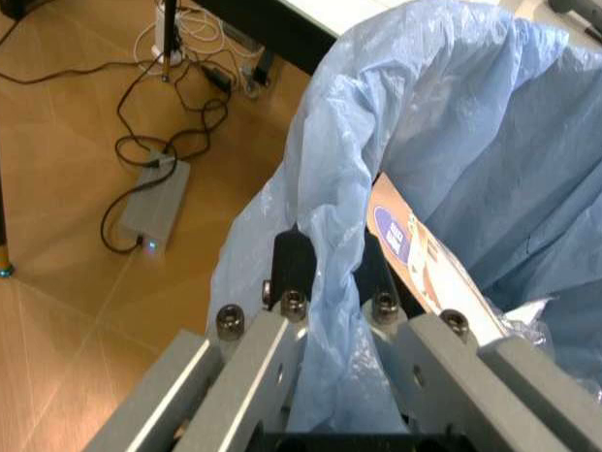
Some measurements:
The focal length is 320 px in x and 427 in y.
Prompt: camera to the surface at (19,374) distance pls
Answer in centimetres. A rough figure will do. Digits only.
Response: 70

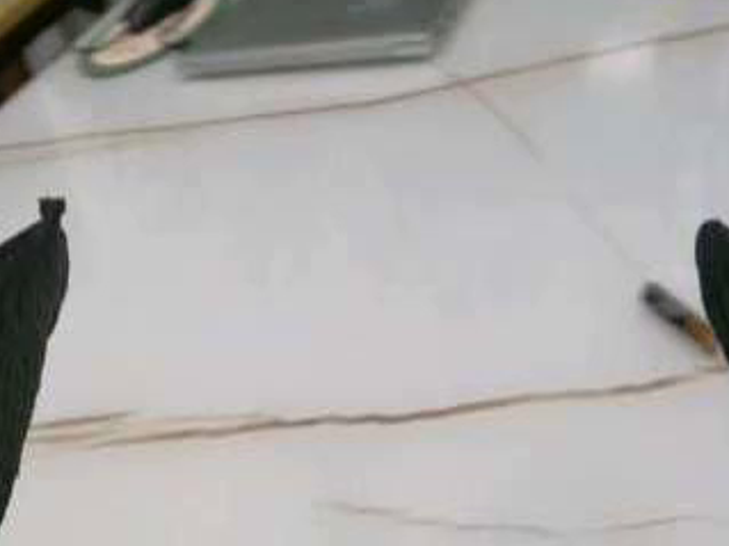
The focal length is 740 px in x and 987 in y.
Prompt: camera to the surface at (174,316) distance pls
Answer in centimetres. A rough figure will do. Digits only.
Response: 52

